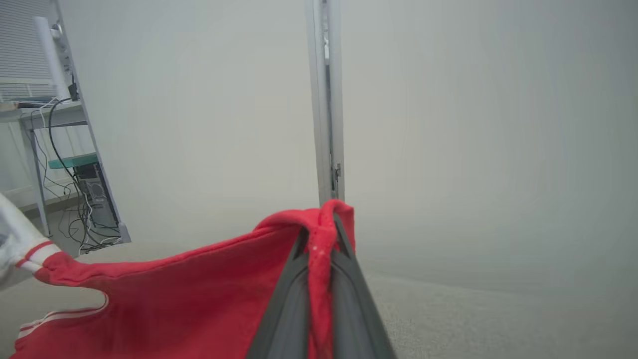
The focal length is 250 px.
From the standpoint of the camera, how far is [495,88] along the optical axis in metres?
0.474

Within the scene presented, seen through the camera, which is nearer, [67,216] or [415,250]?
[415,250]

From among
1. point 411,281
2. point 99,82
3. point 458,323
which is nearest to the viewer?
point 458,323

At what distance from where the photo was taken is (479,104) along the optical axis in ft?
1.617

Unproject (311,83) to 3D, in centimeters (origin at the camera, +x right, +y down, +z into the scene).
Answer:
(-1.8, -28.5, 60.2)

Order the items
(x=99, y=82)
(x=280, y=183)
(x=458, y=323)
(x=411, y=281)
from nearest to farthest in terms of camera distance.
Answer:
1. (x=458, y=323)
2. (x=411, y=281)
3. (x=280, y=183)
4. (x=99, y=82)

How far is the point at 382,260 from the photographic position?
27.33 inches

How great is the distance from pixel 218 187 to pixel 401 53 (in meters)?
0.651

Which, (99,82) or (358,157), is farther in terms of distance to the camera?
(99,82)

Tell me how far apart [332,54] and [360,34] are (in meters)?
0.075

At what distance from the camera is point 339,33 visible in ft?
1.806

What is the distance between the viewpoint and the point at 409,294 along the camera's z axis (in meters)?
0.350

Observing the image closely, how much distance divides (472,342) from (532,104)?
46.2cm

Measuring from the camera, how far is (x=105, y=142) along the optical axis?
3.140ft

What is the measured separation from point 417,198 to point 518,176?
0.206 metres

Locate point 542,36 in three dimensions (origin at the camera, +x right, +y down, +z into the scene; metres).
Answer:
(0.405, -0.296, 0.420)

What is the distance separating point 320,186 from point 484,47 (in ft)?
1.526

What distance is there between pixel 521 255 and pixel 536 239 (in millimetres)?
47

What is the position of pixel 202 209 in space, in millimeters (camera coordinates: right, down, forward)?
(-415, 36, 876)

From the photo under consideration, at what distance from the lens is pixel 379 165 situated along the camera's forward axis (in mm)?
612

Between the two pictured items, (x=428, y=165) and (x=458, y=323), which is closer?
(x=458, y=323)

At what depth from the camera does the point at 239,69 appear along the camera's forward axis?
65.4cm

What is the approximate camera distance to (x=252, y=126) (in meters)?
0.695
